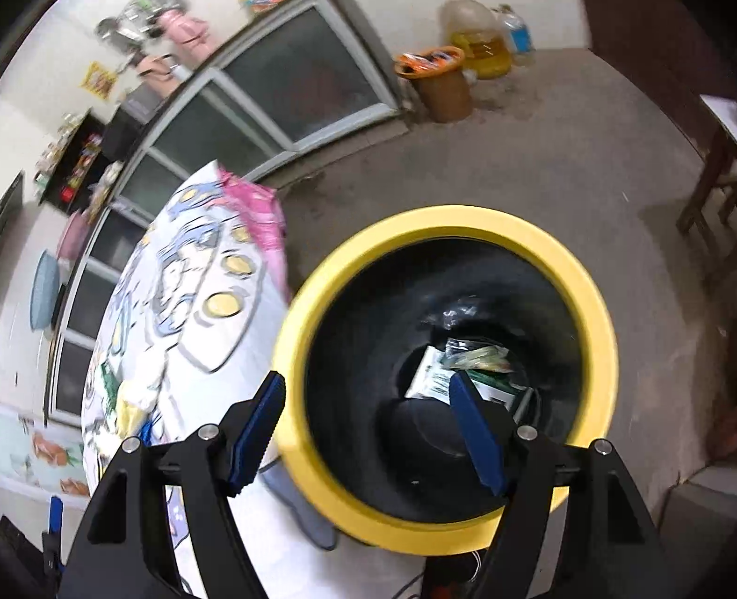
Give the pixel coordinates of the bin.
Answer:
(443, 370)

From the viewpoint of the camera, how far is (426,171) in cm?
91.2

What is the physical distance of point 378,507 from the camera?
0.179 metres

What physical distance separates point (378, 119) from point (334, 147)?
242 mm

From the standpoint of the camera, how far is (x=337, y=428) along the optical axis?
252 mm

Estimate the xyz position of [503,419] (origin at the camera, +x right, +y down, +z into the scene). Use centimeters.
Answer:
(4.3, 3.9, 7.9)

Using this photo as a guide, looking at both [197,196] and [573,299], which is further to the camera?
[197,196]

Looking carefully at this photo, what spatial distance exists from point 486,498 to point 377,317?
0.205 m

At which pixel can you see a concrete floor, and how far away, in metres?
[509, 160], 0.771 metres

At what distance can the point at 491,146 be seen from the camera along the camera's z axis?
0.821 m

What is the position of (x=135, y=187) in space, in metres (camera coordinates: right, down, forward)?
(-1.376, -0.664, 1.183)

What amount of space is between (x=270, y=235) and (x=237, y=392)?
1.214 feet

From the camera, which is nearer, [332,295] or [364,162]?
[332,295]

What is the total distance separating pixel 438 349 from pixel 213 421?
0.267m

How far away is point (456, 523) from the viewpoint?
0.145 meters

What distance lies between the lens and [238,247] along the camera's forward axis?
39.2 centimetres

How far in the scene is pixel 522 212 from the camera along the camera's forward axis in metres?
0.692

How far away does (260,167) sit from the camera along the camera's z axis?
1.182 m
